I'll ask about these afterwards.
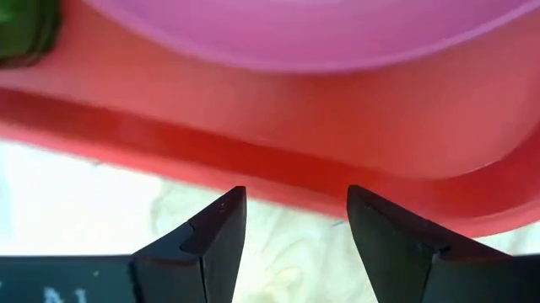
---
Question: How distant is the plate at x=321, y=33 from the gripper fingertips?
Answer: 6.6 cm

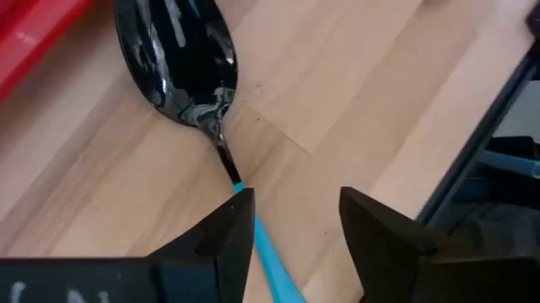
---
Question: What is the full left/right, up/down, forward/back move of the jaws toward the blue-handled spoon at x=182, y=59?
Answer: left: 4.3 cm / up: 5.4 cm / forward: 0.8 cm

